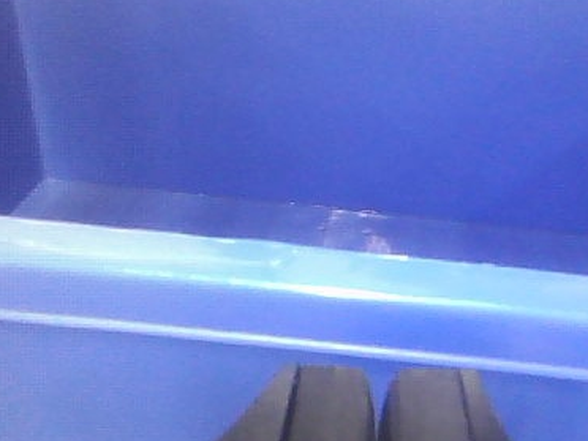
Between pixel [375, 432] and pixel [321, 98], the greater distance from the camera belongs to pixel [321, 98].
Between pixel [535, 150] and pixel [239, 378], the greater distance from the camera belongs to pixel [535, 150].
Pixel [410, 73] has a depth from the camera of 0.459 meters.
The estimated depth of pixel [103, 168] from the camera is 0.511 meters.
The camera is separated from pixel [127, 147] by 0.506 meters.
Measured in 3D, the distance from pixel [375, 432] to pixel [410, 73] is 0.377 meters.
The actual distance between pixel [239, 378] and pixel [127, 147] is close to 0.369 meters.
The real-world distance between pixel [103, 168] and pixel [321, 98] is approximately 0.148 meters.
